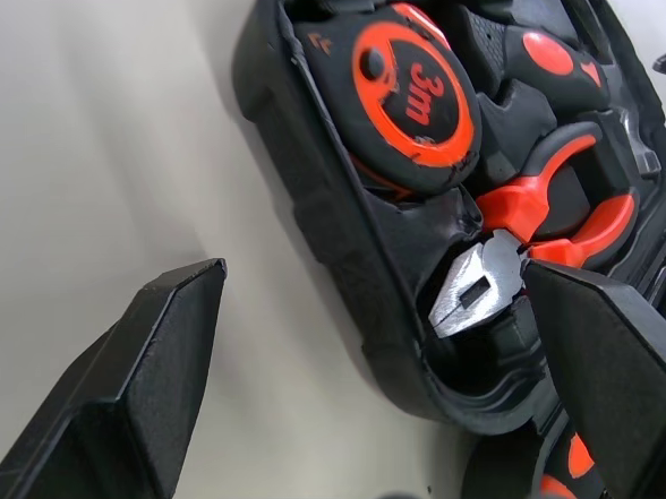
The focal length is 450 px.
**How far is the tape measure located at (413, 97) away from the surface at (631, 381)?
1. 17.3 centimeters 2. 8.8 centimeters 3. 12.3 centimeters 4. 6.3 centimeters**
2

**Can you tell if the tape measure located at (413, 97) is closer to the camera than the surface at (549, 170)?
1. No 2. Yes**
2

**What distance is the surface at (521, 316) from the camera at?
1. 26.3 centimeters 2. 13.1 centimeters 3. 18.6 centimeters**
2

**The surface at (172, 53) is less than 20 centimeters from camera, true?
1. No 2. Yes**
2

